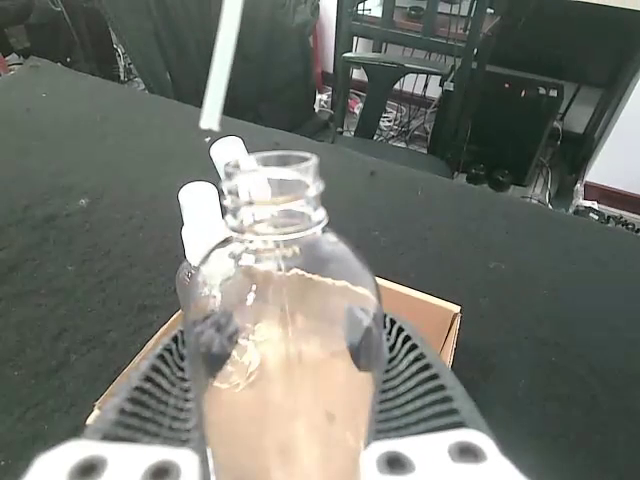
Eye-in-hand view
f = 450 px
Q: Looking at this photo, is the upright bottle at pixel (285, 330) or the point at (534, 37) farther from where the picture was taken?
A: the point at (534, 37)
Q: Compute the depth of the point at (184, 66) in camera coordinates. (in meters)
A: about 0.871m
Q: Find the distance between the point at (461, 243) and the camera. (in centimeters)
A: about 46.5cm
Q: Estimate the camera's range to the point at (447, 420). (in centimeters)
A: about 8.5cm
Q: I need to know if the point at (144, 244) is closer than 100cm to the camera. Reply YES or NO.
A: YES
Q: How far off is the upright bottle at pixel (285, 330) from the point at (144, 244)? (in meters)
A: about 0.387m
